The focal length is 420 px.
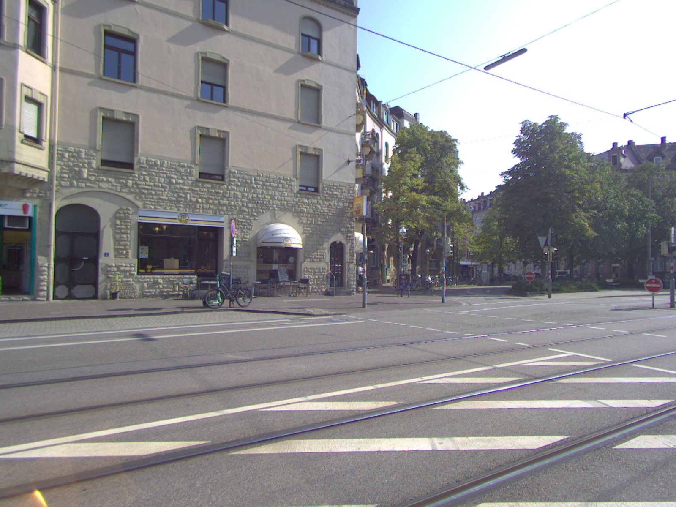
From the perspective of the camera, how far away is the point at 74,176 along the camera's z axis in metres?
16.1

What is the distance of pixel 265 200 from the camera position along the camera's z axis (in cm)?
2027

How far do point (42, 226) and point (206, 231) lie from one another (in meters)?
9.30

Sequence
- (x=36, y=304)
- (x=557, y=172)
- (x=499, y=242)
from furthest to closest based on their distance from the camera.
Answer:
1. (x=499, y=242)
2. (x=557, y=172)
3. (x=36, y=304)

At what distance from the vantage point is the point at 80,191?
53.1 feet

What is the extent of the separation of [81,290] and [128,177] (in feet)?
15.3

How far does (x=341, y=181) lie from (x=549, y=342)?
16030 mm

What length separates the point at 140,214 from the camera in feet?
56.6

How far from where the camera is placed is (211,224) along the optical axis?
63.9ft

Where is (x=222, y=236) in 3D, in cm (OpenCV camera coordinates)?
(-533, -76, 1912)

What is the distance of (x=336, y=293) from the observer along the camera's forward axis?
21.3 metres

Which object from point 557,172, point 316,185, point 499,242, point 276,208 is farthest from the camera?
point 499,242

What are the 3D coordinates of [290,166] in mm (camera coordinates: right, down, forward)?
(-2398, -4233, 21081)

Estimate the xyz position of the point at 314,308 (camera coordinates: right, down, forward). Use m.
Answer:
(-0.86, 1.95, 15.30)

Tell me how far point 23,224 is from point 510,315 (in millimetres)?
17309

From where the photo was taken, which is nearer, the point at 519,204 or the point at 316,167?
the point at 316,167

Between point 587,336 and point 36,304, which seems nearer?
point 587,336

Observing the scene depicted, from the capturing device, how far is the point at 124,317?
1256cm

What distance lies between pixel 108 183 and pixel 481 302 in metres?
16.7

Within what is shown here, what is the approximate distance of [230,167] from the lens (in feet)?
63.5

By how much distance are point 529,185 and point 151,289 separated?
1072 inches

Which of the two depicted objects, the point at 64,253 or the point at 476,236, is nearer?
the point at 64,253

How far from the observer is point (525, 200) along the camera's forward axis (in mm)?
34644
